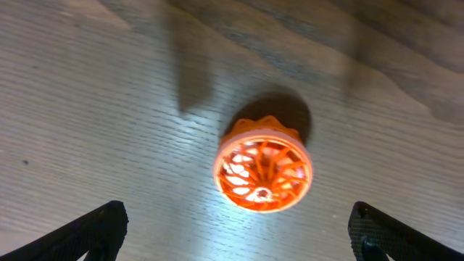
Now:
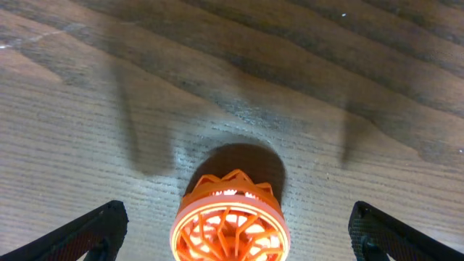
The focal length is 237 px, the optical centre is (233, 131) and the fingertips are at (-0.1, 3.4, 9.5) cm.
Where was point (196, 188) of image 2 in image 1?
[234, 128]
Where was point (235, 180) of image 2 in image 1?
[269, 122]
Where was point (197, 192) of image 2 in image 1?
[236, 130]
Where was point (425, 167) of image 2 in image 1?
[435, 123]
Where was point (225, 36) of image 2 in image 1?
out of view
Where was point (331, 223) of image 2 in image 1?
[346, 170]
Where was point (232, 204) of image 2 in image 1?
[269, 137]
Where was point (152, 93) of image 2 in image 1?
[206, 43]
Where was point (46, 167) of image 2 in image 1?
[110, 105]
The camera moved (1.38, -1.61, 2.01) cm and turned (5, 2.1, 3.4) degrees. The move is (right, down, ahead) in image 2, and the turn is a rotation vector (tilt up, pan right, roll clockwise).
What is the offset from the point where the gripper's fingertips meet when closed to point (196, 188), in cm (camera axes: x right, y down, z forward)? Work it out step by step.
Same point in image 1: (234, 128)
Lens distortion: small
With the camera's turn undone = (234, 128) rotated by (-5, -2.1, -3.4) degrees = (226, 149)
Disparity in y = 149 - 188 = -39 px
Pixels from centre = 149 - 131 = 18 px
Depth = (focal length · move down - pixels from centre · move ahead) / disparity = (237 · (-1.61) - 18 · 2.01) / (-39) = (-381.57 - 36.18) / (-39) = -417.75 / (-39) = 10.7 cm
Right of the camera = (x - centre x) · depth / focal length = (196 - 233) · 10.7 / 237 = -1.7 cm
Down from the camera = (y - centre y) · depth / focal length = (188 - 131) · 10.7 / 237 = 2.6 cm
Offset = (right, down, depth) - fingertips = (-1.7, 2.6, 10.7) - (-0.1, 3.4, 9.5) = (-1.6, -0.8, 1.2) cm
If I closed now, would that point be between the fingertips? maybe
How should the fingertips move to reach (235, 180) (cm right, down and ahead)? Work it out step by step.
Same point in image 1: (269, 122)
Lens distortion: small
With the camera's turn undone = (269, 122) rotated by (-5, -2.1, -3.4) degrees = (260, 141)
Disparity in y = 141 - 180 = -39 px
Pixels from centre = 141 - 131 = 10 px
Depth = (focal length · move down - pixels from centre · move ahead) / disparity = (237 · (-1.61) - 10 · 2.01) / (-39) = (-381.57 - 20.1) / (-39) = -401.67 / (-39) = 10.3 cm
Right of the camera = (x - centre x) · depth / focal length = (235 - 233) · 10.3 / 237 = 0.1 cm
Down from the camera = (y - centre y) · depth / focal length = (180 - 131) · 10.3 / 237 = 2.1 cm
Offset = (right, down, depth) - fingertips = (0.1, 2.1, 10.3) - (-0.1, 3.4, 9.5) = (0.2, -1.3, 0.8) cm
If I closed now, would that point be between the fingertips? maybe
